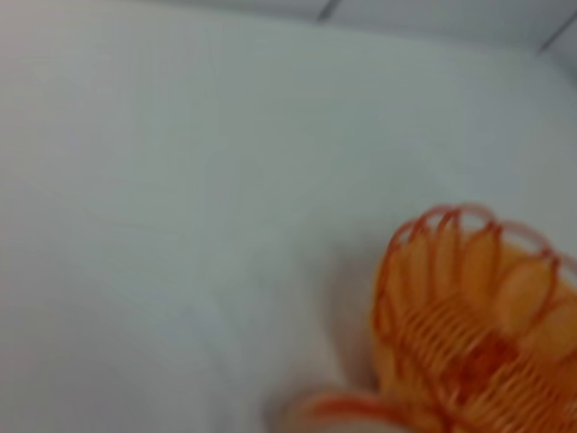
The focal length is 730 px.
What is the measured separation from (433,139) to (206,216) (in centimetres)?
24.4

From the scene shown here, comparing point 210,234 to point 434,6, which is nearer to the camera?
point 210,234

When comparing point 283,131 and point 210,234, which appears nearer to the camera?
point 210,234

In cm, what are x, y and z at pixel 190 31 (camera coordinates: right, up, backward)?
(-5.9, 11.1, -44.2)

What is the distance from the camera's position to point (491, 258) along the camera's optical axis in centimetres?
39.2

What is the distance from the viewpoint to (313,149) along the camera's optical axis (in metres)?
0.43

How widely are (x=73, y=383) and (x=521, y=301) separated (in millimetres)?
248

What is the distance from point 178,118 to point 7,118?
93mm

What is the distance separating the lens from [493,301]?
393mm

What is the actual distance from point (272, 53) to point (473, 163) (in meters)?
0.17

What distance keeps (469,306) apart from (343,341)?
88mm

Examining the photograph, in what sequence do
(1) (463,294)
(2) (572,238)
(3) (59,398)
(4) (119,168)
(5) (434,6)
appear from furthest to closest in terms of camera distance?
1. (5) (434,6)
2. (2) (572,238)
3. (1) (463,294)
4. (4) (119,168)
5. (3) (59,398)

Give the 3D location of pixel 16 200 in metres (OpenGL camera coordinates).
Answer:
(-0.105, 0.006, -0.278)

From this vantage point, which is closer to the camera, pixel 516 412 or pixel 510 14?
pixel 516 412

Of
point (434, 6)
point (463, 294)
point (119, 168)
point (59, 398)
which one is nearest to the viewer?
point (59, 398)

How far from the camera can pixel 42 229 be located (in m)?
0.28

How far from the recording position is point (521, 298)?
0.39m

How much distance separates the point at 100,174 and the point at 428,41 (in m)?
0.43

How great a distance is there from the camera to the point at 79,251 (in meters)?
0.28

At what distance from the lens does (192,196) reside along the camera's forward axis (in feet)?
1.11

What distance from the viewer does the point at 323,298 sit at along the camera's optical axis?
342 millimetres

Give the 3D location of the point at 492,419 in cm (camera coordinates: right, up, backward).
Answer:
(9.1, -9.1, -33.2)

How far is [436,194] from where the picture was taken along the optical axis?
0.47 meters
